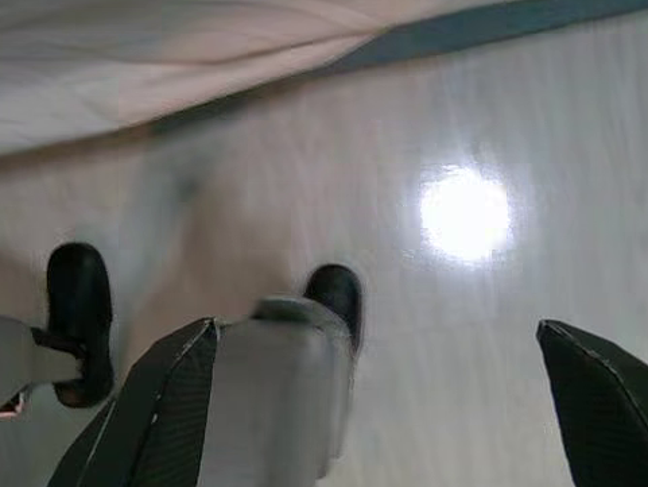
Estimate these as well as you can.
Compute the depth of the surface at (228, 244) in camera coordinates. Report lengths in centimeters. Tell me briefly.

The surface at (228, 244) has a depth from the camera of 63.6 centimeters.

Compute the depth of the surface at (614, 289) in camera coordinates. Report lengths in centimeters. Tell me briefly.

The surface at (614, 289) has a depth from the camera of 60.5 centimeters.

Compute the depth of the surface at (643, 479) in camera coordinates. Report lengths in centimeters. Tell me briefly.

The surface at (643, 479) has a depth from the camera of 7.2 centimeters.

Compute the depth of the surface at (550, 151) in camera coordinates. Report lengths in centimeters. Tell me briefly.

The surface at (550, 151) has a depth from the camera of 59.9 centimeters.

